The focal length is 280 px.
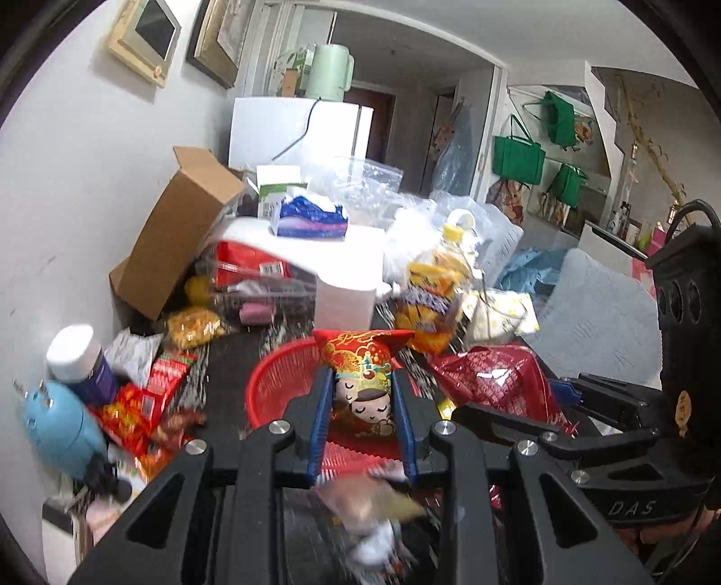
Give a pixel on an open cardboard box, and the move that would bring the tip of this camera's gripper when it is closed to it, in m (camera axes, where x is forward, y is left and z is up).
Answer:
(176, 239), offset (0.182, 0.250, 0.125)

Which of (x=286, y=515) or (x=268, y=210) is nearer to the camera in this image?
(x=286, y=515)

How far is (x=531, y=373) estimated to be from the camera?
0.148 m

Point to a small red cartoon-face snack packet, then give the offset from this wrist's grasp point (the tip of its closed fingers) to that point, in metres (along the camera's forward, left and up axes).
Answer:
[363, 383], offset (-0.018, -0.002, 0.002)

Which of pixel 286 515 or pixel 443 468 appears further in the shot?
pixel 286 515

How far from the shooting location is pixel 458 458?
6.4 cm

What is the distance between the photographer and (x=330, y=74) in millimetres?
729

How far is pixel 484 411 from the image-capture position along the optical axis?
11.3 cm

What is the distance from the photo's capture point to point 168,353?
12.66 inches

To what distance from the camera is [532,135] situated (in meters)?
1.576

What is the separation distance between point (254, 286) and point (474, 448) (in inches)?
17.07

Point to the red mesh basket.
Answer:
[275, 383]

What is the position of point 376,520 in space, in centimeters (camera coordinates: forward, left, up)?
(16.3, -1.3, -16.4)

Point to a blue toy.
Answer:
[59, 428]

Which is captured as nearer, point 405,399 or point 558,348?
point 405,399

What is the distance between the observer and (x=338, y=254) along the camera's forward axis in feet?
1.634

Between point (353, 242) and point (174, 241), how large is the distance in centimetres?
34.0

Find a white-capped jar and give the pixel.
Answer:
(77, 360)

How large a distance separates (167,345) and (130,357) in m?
0.071

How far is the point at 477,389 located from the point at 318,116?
38.35 inches

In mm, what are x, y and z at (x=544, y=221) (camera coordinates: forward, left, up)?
(1799, -1493, 671)

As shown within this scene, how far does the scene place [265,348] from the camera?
38.6 centimetres
